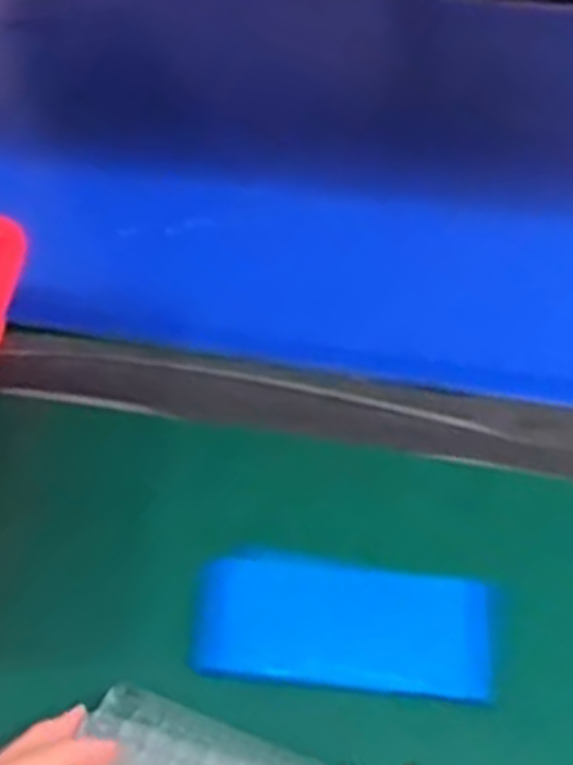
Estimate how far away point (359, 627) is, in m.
0.506
